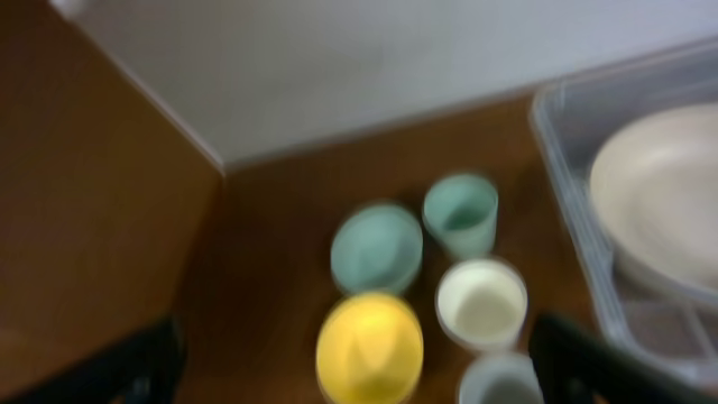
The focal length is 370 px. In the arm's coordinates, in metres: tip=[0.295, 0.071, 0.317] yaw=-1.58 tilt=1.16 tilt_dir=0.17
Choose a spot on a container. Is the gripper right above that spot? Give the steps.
Container: pixel (662, 329)
Spot straight below the gripper: below the image
Offset right in the image ≈ 0.166 m
Offset up in the image ≈ 0.084 m
Image right, in the arm's axes = (cos(yaw), sin(yaw)) = (cos(-1.58), sin(-1.58)) = (-0.009, -1.000)
Image up, in the arm's axes = (-sin(yaw), cos(yaw)) = (1.000, -0.009)
Move = offset right × image right + offset up × image up = 0.166 × (-0.009, -1.000) + 0.084 × (1.000, -0.009) = (0.083, -0.167) m
New position = tip + move = (0.295, 0.071) + (0.083, -0.167) = (0.378, -0.096) m
Length of the move = √(0.083² + (-0.167)²) = 0.186 m
Lined up (within 0.02 m)? 0.186 ≥ 0.02, so no
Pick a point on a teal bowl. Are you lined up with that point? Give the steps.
Teal bowl: pixel (377, 245)
Spot straight below the gripper: below the image
Offset right in the image ≈ -0.106 m
Offset up in the image ≈ 0.234 m
Image right, in the arm's axes = (cos(yaw), sin(yaw)) = (cos(-1.58), sin(-1.58)) = (-0.009, -1.000)
Image up, in the arm's axes = (-sin(yaw), cos(yaw)) = (1.000, -0.009)
Move = offset right × image right + offset up × image up = -0.106 × (-0.009, -1.000) + 0.234 × (1.000, -0.009) = (0.235, 0.104) m
New position = tip + move = (0.295, 0.071) + (0.235, 0.104) = (0.530, 0.175) m
Length of the move = √(0.235² + 0.104²) = 0.257 m
Lined up (within 0.02 m)? 0.257 ≥ 0.02, so no
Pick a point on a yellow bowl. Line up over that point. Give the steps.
Yellow bowl: pixel (370, 343)
Spot straight below the gripper: below the image
Offset right in the image ≈ -0.119 m
Offset up in the image ≈ 0.103 m
Image right, in the arm's axes = (cos(yaw), sin(yaw)) = (cos(-1.58), sin(-1.58)) = (-0.009, -1.000)
Image up, in the arm's axes = (-sin(yaw), cos(yaw)) = (1.000, -0.009)
Move = offset right × image right + offset up × image up = -0.119 × (-0.009, -1.000) + 0.103 × (1.000, -0.009) = (0.104, 0.118) m
New position = tip + move = (0.295, 0.071) + (0.104, 0.118) = (0.399, 0.189) m
Length of the move = √(0.104² + 0.118²) = 0.157 m
Lined up before the move (within 0.02 m)? 0.157 ≥ 0.02, so no
